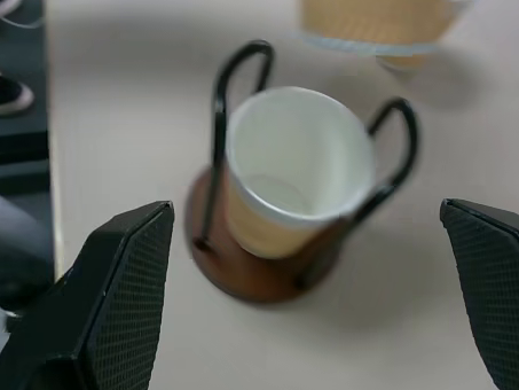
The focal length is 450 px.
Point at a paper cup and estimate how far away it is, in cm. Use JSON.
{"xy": [297, 149], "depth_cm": 26.8}
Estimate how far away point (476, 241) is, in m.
0.091
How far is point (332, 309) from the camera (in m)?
0.280
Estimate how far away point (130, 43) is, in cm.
35.5
